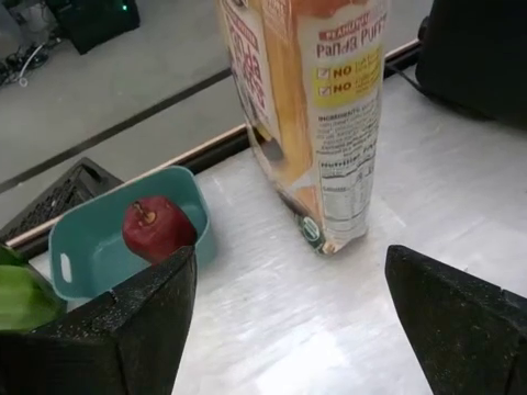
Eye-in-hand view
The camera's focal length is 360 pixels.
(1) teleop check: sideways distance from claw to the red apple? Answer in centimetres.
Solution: left by 10.0
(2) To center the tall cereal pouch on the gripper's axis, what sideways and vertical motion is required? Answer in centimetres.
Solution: right by 0.9, up by 6.7
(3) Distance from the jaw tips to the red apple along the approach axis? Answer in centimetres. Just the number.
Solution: 18.8
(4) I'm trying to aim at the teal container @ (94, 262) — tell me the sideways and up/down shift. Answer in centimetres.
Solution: left by 19.3, down by 14.2
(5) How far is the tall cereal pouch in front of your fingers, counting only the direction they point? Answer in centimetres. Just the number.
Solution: 7.5
